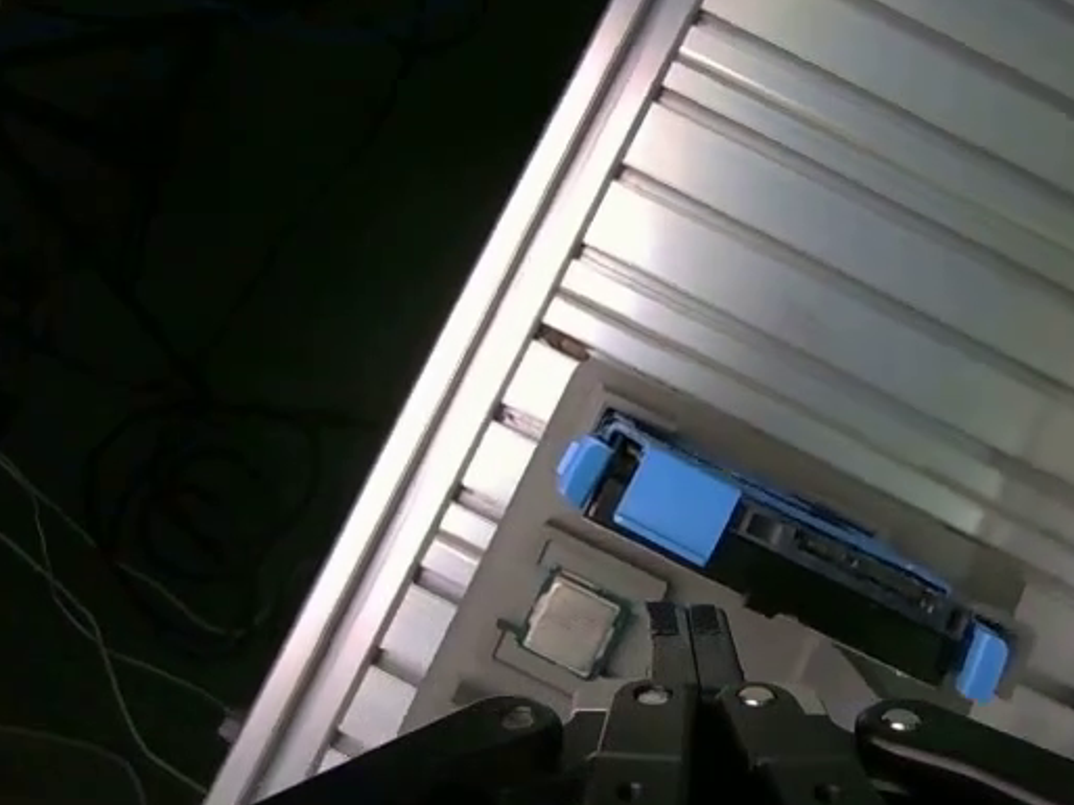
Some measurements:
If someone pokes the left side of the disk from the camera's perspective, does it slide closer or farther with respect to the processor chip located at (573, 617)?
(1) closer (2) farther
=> 2
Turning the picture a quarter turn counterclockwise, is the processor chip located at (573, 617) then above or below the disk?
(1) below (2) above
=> 1
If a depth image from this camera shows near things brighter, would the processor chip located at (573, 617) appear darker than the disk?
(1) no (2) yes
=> 2
